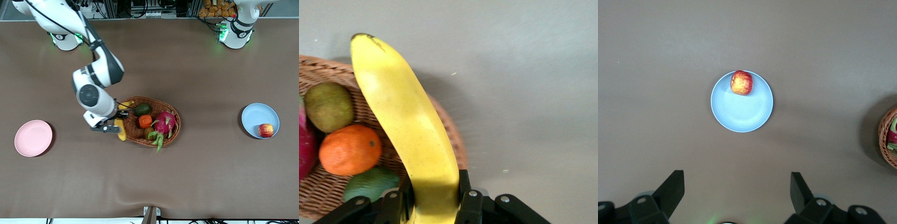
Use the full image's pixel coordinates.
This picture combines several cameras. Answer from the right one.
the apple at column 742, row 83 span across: 6.4 cm
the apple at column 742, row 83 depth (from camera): 53.2 cm
